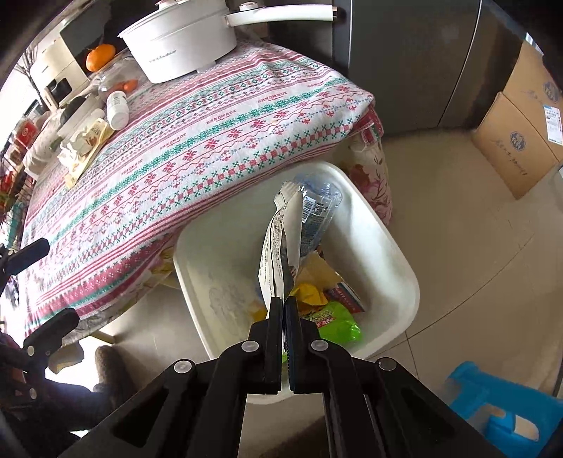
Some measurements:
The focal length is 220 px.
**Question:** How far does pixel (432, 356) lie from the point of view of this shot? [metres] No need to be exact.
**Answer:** ~0.38 m.

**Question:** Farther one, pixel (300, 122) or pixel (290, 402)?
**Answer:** Pixel (290, 402).

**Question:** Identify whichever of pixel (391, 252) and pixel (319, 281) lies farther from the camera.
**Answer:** Pixel (319, 281).

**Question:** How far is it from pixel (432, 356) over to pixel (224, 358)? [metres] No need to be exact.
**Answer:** ~0.53 m.

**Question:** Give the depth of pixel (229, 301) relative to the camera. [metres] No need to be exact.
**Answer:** ~0.31 m.

